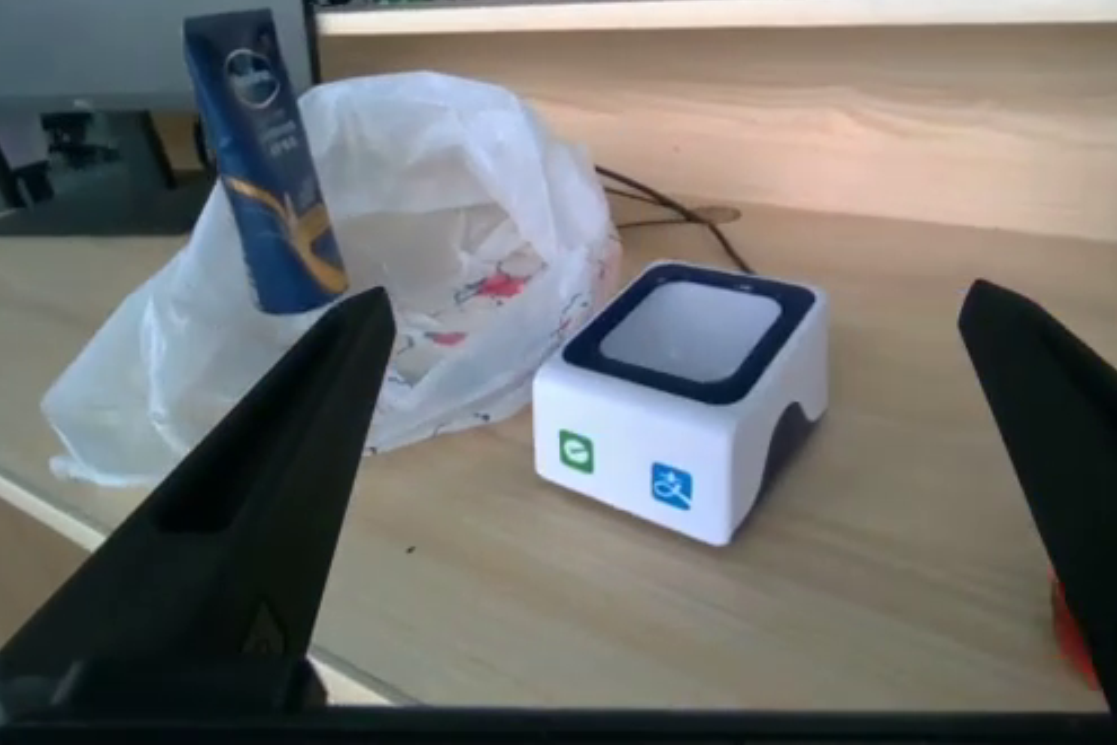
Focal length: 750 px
- closer one? the blue pack / the bag at (463, 195)
= blue pack
- Can you estimate how wide the blue pack actually is? Use millimeters. No need to be exact. Leave out the unit.
= 53
- How long is the blue pack from one end to the other? Use millimeters. No need to be exact. Leave out the unit.
= 168
- What's the straight distance from the bag at (463, 195) over to the blue pack at (233, 48)? Use millimeters. No need to be exact. Leave out the unit.
= 182
